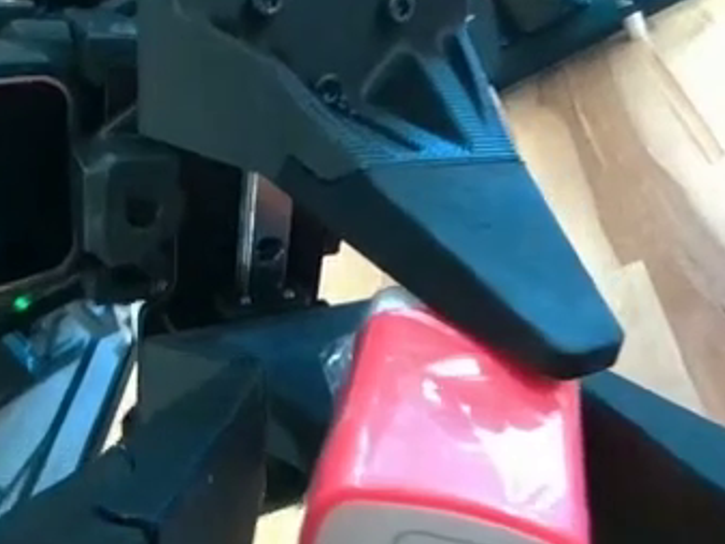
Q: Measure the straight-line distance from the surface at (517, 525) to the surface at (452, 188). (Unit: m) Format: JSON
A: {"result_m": 0.047}
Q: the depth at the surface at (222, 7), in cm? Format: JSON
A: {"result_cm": 10.3}
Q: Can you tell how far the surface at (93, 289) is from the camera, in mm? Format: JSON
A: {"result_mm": 142}
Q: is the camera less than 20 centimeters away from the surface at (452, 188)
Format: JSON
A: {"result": true}
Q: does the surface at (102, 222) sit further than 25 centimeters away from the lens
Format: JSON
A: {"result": false}
